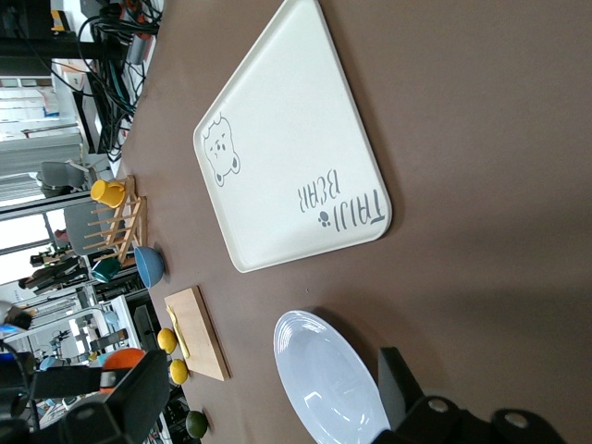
Prompt: Which of the surface at <351, 172> or the plate at pixel <328, 379> is the shorter distance from the camera?
Response: The surface at <351, 172> is closer to the camera.

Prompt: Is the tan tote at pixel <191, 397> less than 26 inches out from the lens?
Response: This image doesn't seem to have a tan tote in it.

